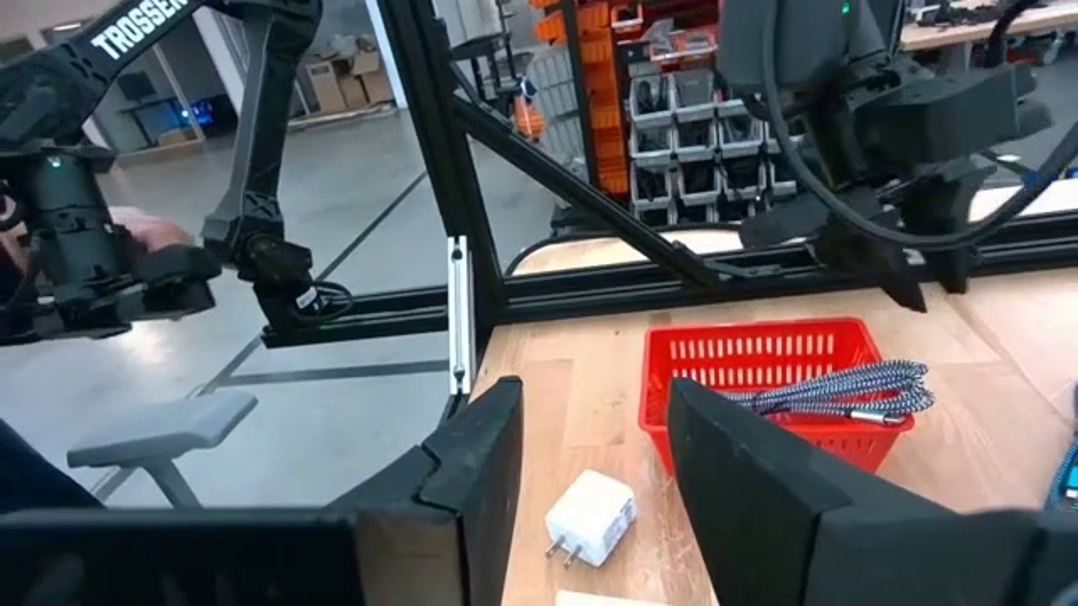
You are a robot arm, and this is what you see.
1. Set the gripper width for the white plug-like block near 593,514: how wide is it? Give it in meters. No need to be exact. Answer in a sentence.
The physical width of the white plug-like block near 593,514 comes out to 0.04 meters.
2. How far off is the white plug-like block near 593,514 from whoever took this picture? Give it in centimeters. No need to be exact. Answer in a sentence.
The white plug-like block near 593,514 sits 33 centimeters from the camera.
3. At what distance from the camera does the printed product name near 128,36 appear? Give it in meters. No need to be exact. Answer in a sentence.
In camera coordinates, the printed product name near 128,36 has a depth of 0.46 meters.
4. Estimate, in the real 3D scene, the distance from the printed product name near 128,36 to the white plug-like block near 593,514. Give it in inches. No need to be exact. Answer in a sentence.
The segment joining the printed product name near 128,36 and the white plug-like block near 593,514 has a length of 21 inches.
